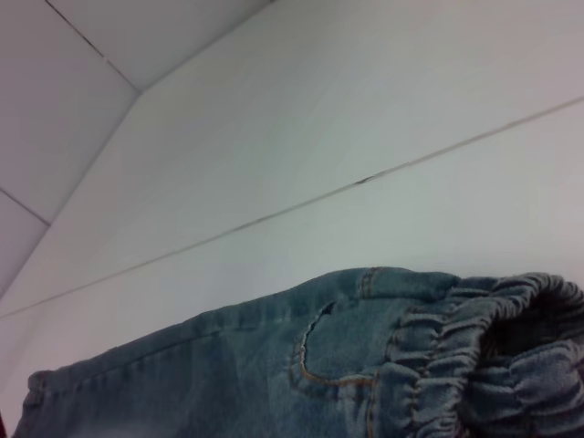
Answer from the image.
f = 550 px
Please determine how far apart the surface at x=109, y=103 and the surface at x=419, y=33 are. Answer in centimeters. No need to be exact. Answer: 77cm or so.
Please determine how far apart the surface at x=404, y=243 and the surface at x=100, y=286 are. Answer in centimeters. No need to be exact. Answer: 42cm or so.
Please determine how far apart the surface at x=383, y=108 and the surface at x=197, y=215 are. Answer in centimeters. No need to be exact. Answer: 24cm or so.
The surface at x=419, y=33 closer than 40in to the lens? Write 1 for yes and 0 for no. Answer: 1
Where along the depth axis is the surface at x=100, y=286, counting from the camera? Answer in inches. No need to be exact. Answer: 26in or so.
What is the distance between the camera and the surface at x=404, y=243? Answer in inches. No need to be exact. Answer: I'd say 14in.
